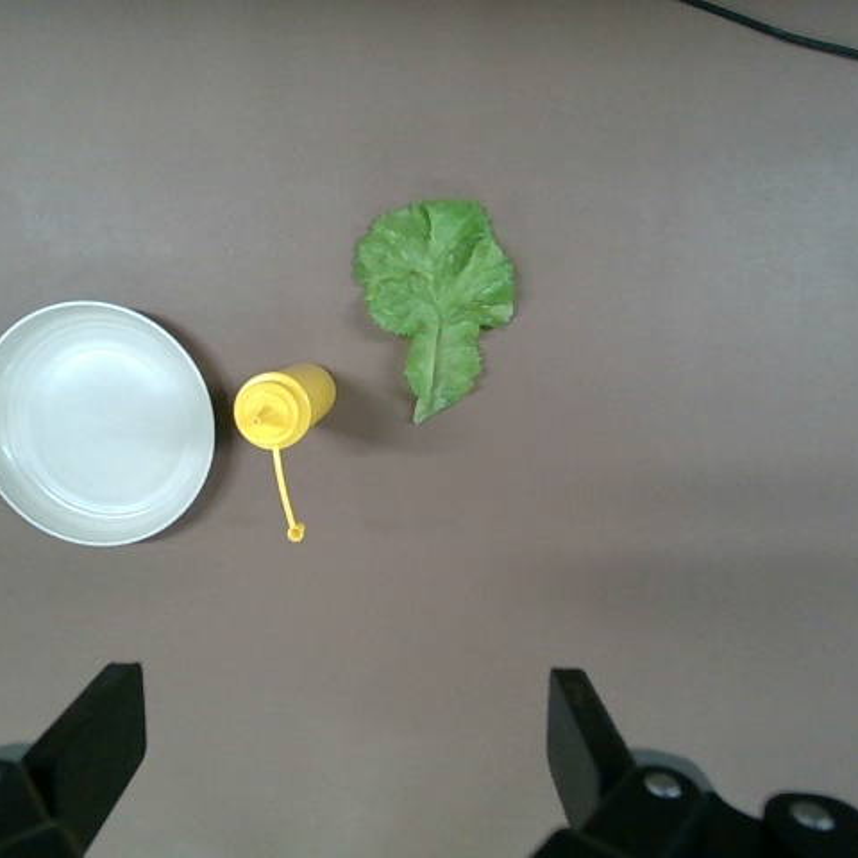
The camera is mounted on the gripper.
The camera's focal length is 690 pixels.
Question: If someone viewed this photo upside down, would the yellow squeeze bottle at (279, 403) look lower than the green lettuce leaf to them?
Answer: no

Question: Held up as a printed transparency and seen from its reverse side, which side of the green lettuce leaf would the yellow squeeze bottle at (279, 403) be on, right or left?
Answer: right

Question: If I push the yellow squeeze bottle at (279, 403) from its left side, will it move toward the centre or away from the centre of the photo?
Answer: toward the centre

